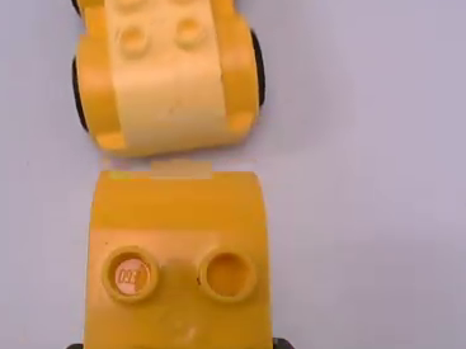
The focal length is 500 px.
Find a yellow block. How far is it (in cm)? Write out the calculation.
Position in the image: (178, 336)
Opposite edges: (85, 329), (271, 329)
Apparent span = 271 - 85 = 186 px
Actual span ≈ 3.1 cm
Depth = focal length · actual span / apparent span = 500 · 3.1 / 186 = 8.3 cm
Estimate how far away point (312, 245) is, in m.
0.164
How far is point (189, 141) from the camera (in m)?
0.156
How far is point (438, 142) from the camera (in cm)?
17.0
